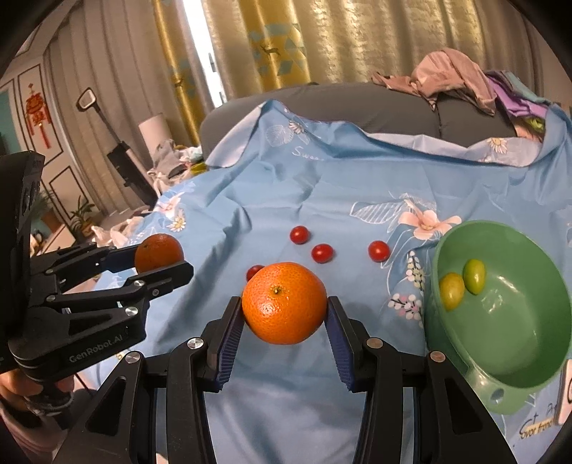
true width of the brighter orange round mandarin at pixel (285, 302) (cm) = 4.1
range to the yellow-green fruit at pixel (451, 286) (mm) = 187
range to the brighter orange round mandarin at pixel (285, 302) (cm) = 9.6
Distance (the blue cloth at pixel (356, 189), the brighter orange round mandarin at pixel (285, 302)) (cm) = 36.1
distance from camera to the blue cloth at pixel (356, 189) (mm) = 402
